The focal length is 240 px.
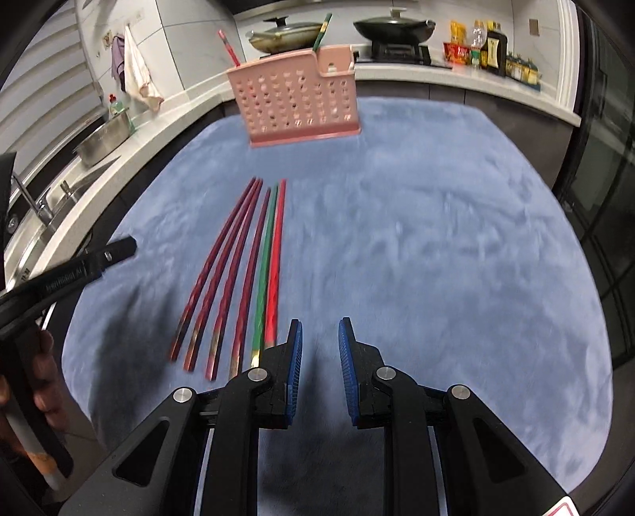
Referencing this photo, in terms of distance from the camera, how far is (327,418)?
137 mm

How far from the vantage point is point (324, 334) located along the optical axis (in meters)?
0.17

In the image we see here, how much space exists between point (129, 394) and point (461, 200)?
0.39 metres

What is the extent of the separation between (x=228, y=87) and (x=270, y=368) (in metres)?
0.92

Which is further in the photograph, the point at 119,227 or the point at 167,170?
the point at 167,170

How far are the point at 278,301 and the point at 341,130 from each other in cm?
28.9

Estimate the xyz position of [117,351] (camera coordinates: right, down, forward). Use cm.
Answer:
(-21.7, 9.1, 18.7)

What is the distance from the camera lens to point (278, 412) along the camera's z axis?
6.5 cm

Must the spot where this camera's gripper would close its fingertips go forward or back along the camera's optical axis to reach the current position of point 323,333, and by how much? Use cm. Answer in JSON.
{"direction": "forward", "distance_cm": 4.4}

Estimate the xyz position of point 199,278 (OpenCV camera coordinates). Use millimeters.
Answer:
(-117, 11, 220)

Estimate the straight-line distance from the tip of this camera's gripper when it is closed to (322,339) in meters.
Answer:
0.04

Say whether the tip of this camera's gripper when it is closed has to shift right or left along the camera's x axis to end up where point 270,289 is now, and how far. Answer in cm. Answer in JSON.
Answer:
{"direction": "left", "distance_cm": 4.1}

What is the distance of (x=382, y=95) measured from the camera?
59.8 cm

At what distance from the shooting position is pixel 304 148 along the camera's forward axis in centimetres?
33.8

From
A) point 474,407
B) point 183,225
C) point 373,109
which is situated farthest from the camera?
point 373,109

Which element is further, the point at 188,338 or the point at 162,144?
the point at 162,144

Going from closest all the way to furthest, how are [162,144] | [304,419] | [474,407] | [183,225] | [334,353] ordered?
[474,407], [304,419], [334,353], [183,225], [162,144]

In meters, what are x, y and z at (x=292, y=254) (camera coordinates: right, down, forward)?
(-0.024, -0.011, 0.221)

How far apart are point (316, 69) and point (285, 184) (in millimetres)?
175

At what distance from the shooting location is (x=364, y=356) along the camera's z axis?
0.300 feet

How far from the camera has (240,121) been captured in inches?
19.13

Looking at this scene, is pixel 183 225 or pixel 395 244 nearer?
pixel 395 244

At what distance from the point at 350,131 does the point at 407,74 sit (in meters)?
0.44

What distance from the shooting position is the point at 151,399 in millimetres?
155

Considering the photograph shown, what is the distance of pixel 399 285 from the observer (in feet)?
0.61

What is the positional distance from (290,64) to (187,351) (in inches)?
14.22

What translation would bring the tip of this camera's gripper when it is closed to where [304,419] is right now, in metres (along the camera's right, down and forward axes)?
(-0.010, 0.063, 0.010)
